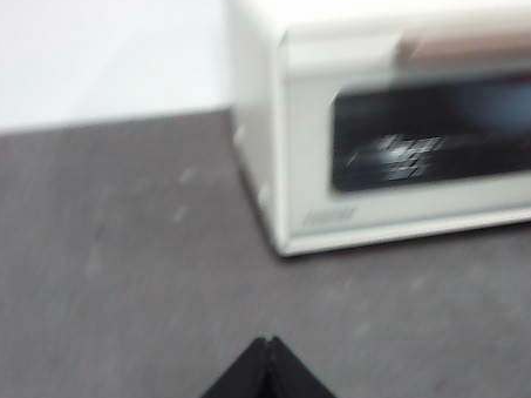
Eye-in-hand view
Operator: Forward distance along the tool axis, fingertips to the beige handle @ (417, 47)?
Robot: 9.9 inches in the pointing direction.
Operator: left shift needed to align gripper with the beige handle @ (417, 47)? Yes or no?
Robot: no
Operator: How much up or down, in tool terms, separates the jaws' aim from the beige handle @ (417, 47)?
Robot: Looks like 2.8 inches up.
